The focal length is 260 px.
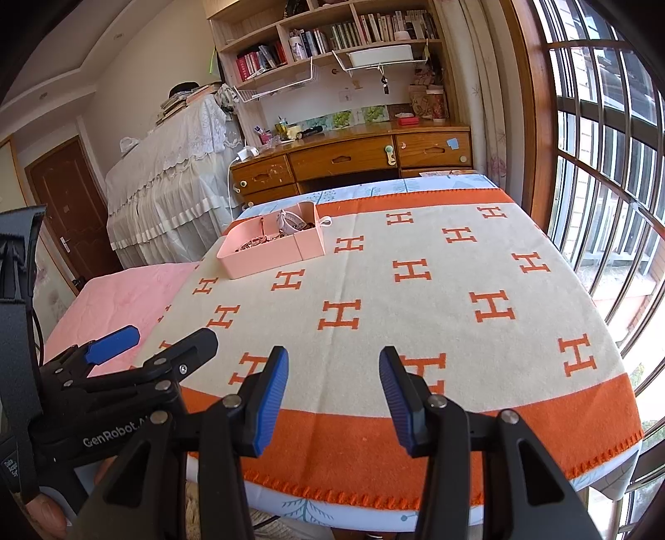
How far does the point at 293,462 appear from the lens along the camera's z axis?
172 millimetres

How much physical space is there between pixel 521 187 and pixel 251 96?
4.893 ft

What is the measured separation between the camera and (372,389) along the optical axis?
0.211 m

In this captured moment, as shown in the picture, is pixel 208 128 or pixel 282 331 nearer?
pixel 282 331

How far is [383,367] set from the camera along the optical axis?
0.364ft

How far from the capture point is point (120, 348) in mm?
154

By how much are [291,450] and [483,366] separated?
0.606 ft

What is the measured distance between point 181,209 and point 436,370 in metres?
1.568

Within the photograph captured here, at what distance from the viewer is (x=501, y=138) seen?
739mm

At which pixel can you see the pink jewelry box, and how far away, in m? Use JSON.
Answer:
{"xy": [274, 253], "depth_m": 0.387}

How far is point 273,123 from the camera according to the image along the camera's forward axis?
1421 mm

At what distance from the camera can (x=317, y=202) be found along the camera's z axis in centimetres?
58.4

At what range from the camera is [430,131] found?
2.824ft

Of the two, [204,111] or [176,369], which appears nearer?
[176,369]

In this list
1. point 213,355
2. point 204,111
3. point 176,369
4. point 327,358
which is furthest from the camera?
point 204,111

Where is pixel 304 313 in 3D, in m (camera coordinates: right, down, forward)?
(-0.035, 0.033, 0.306)

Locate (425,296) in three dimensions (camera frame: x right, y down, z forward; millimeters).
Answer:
(106, 12, 278)

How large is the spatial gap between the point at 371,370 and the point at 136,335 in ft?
0.725
